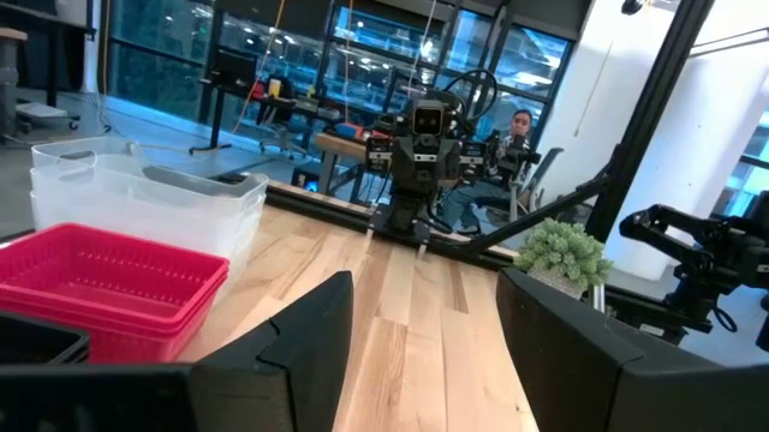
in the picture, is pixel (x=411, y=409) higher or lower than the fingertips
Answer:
lower
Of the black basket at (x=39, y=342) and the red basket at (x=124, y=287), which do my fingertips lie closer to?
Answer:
the black basket
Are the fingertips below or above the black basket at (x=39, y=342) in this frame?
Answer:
above
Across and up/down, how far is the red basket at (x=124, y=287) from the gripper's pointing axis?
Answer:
26.1 cm to the left, then 12.9 cm down
